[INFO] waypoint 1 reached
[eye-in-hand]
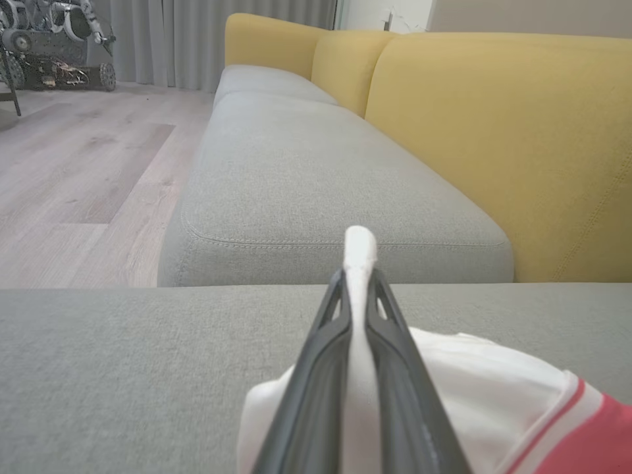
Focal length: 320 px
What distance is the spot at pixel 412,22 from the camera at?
161.8 centimeters
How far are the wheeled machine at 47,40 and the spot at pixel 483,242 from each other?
312.7 centimeters
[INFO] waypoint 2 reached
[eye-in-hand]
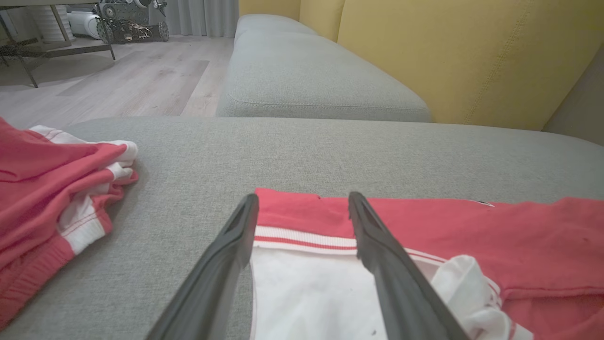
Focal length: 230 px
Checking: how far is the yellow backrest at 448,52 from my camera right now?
60.3 centimeters
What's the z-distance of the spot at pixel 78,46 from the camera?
206.1 centimeters
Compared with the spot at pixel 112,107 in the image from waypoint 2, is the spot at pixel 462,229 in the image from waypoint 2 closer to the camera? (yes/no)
yes
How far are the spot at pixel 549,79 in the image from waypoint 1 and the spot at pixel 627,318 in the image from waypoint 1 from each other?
45.0 centimeters
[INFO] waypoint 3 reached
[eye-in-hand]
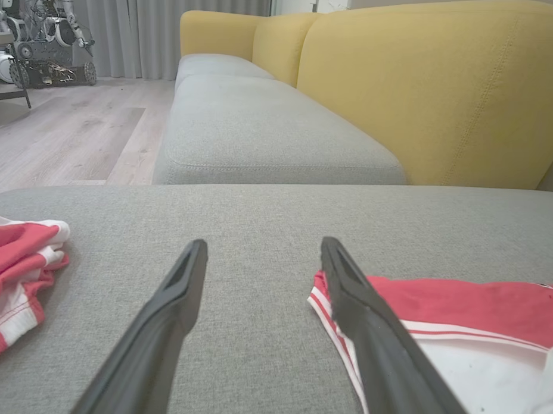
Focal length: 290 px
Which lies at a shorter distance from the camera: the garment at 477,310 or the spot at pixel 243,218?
the garment at 477,310
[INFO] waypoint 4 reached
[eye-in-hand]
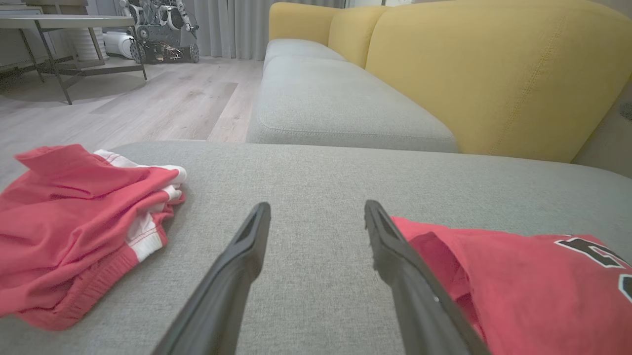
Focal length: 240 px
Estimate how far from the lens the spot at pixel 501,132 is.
59.0 centimeters
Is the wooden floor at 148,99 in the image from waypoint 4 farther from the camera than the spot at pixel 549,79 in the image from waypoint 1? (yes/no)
yes
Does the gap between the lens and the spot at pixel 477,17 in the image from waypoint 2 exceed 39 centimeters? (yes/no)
yes
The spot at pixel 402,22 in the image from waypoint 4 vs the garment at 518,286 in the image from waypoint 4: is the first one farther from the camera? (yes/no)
yes
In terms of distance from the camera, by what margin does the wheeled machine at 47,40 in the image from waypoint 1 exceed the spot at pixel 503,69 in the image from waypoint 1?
173.7 centimeters
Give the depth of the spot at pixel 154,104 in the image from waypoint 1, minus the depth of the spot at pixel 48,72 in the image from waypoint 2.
98.4 centimeters
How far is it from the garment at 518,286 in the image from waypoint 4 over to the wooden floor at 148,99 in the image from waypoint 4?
200.8 centimeters
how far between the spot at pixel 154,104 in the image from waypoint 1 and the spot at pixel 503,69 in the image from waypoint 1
243.2 centimeters
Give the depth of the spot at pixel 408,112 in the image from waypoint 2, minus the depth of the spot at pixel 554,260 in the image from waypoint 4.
41.0 centimeters
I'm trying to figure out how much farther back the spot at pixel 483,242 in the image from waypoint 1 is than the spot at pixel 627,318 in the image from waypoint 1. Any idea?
21.7 centimeters
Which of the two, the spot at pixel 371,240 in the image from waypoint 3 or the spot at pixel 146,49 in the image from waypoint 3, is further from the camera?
the spot at pixel 146,49 in the image from waypoint 3
